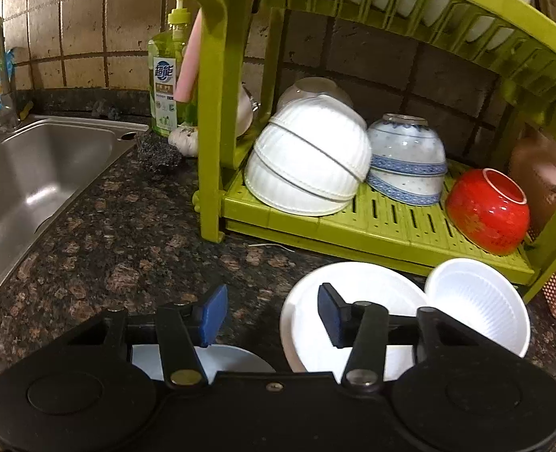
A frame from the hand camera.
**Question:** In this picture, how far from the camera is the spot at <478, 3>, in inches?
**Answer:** Depth: 5.1 in.

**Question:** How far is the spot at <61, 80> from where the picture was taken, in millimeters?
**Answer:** 534 mm, roughly.

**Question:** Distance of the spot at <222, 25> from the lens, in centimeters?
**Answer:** The spot at <222, 25> sits about 17.5 cm away.

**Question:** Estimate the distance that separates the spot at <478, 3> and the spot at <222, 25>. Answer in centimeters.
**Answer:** They're about 18.8 cm apart.

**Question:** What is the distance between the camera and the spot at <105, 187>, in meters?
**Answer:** It's roughly 0.373 m from the lens.

